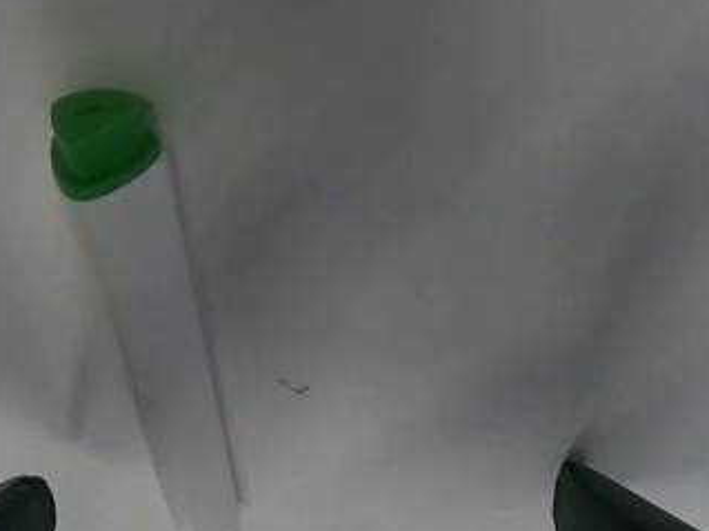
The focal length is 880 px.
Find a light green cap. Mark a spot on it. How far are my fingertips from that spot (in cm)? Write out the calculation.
Where the fingertips would meet: pixel (300, 484), depth ≈ 14.9 cm
Light green cap: pixel (107, 143), depth ≈ 9.9 cm
Ahead = object depth - fingertip depth = 9.9 - 14.9 = -5.0 cm
Right of the fingertips ≈ -2.0 cm
Down from the fingertips ≈ -4.5 cm
Distance = √(ahead² + right² + down²) = √((-5.0)² + (-2.0)² + (-4.5)²) = 7.0 cm
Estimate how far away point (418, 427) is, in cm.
14.2
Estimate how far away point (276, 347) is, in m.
0.131
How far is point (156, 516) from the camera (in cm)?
17.6
